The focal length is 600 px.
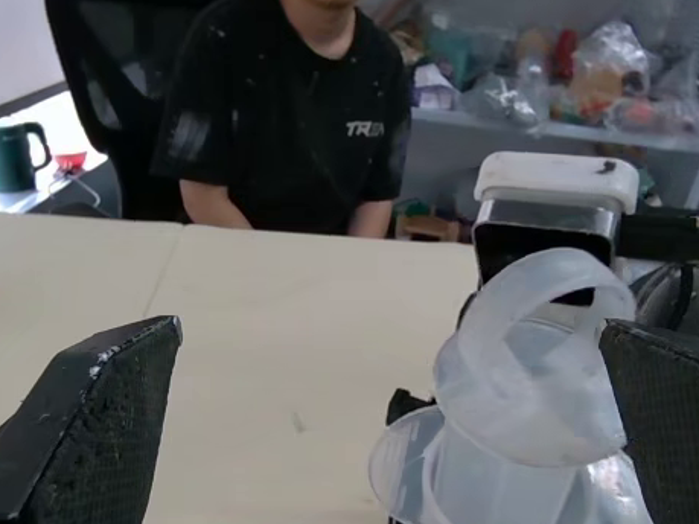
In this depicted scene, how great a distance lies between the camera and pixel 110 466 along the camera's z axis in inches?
2.78

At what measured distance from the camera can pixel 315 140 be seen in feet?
3.061

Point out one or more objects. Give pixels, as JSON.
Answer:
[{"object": "white plunger", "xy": [536, 360]}]

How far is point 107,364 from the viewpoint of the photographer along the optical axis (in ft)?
0.241

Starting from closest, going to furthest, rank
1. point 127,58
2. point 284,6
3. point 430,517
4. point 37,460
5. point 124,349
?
point 37,460
point 124,349
point 430,517
point 284,6
point 127,58

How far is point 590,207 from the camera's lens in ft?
0.562

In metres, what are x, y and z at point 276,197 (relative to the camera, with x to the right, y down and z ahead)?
(-0.115, -0.101, 0.949)

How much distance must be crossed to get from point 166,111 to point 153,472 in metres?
0.899

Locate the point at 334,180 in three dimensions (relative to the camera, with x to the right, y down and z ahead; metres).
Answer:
(-0.024, -0.128, 0.962)

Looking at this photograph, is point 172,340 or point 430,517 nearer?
point 172,340

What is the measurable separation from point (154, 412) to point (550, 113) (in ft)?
5.440

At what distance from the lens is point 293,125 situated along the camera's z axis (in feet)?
3.012

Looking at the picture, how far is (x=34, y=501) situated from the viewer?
0.055 metres

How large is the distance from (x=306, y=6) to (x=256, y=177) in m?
0.257

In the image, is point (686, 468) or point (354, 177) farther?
point (354, 177)

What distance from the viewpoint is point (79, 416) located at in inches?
2.55

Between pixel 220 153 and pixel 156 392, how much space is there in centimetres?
86.1

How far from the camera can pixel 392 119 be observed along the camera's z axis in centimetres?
97.9
